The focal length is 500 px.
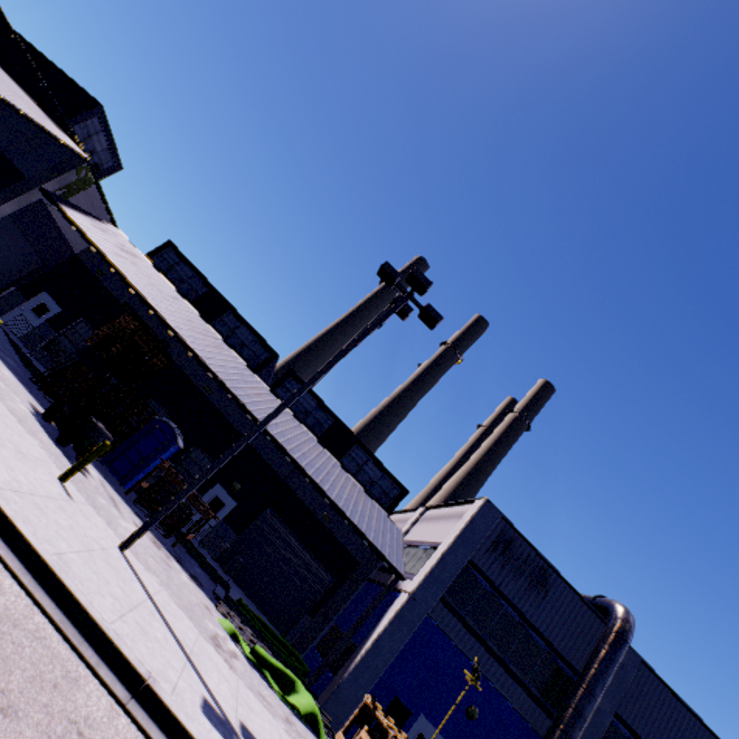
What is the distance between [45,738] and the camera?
4.72 metres

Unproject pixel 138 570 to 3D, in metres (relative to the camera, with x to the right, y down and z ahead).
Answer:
(-5.04, 4.37, 11.26)

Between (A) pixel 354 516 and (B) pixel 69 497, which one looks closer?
(B) pixel 69 497

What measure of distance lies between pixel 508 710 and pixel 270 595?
12030 millimetres

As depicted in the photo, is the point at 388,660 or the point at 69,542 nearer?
the point at 69,542

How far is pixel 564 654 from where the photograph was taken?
20651 mm

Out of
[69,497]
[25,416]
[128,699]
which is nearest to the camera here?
[128,699]

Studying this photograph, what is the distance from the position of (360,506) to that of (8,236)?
2166 centimetres

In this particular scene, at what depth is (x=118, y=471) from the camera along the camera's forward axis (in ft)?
67.1

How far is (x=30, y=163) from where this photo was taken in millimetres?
23058

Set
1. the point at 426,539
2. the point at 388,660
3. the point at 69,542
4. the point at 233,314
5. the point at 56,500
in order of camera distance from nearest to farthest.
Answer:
the point at 69,542
the point at 56,500
the point at 388,660
the point at 426,539
the point at 233,314

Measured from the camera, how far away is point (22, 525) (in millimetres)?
7173

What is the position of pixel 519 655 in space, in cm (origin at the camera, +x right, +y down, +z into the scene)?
(595, 1130, 2036)

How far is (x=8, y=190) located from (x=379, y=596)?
24.2 m

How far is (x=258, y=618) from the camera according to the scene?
1960cm

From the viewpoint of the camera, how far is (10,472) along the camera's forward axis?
862 centimetres

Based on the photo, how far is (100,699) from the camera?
613 centimetres

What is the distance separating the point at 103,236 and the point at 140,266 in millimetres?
2290

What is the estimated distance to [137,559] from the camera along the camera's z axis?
42.0 feet

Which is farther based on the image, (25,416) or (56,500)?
(25,416)

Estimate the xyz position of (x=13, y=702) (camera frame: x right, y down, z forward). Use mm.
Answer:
(-3190, 2970, 4704)

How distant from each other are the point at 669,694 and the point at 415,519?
1330 cm

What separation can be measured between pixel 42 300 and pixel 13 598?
26.0 meters
